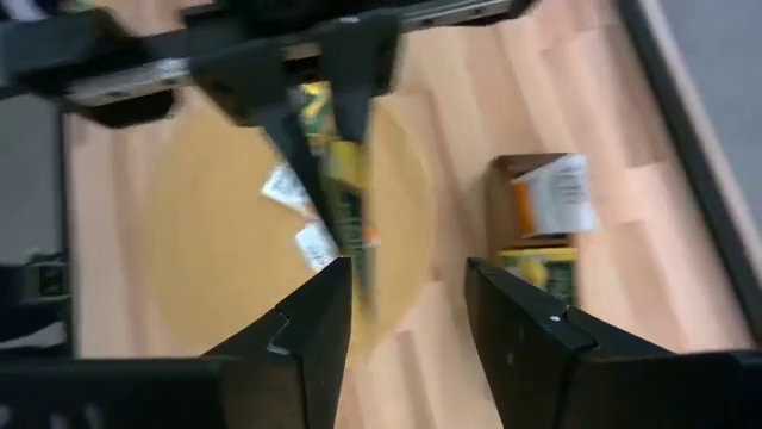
L/R offset to the white-and-orange sachet at pixel (550, 196)	0.16 meters to the right
distance from camera to the white-and-orange sachet at pixel (550, 196)	0.38 meters
